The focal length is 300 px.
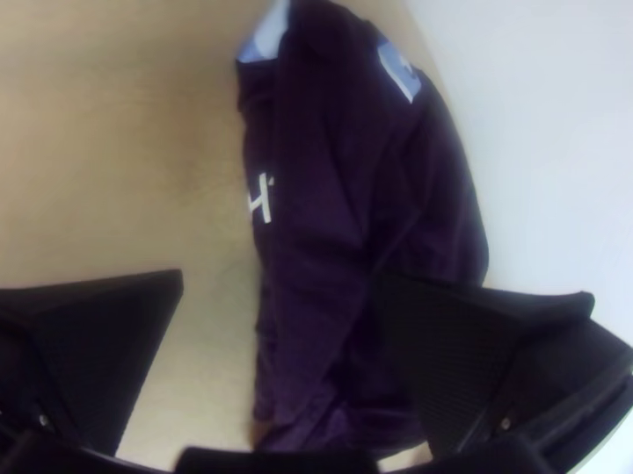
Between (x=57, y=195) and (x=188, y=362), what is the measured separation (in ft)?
0.356

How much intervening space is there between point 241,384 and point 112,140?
0.504 feet

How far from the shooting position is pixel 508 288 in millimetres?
527

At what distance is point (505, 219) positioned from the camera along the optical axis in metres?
0.525

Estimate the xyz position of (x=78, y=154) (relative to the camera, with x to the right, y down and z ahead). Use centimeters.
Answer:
(-11.9, -3.9, 11.3)

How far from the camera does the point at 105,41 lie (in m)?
0.121

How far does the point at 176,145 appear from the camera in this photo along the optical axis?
0.151 m

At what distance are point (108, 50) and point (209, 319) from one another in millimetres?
173

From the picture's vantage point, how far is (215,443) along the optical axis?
0.139 meters

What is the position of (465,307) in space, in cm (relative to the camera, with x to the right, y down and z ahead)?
(3.5, 1.7, 6.3)

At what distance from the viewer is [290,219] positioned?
126 millimetres

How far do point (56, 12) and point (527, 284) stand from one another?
75.3cm

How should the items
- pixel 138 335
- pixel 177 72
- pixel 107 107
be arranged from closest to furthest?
1. pixel 138 335
2. pixel 107 107
3. pixel 177 72

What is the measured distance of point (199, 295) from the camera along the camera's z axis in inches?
5.88

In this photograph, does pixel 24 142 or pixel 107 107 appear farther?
pixel 107 107

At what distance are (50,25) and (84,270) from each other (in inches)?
6.15

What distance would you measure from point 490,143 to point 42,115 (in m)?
0.672

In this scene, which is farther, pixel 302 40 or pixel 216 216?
pixel 216 216

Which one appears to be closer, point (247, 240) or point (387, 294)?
point (387, 294)

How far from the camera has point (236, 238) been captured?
0.169m

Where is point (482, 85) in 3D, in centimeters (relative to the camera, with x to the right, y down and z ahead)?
(36.3, -30.2, 51.0)

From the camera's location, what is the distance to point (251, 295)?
0.557 ft

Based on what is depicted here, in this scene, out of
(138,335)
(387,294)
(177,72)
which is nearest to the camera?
(138,335)
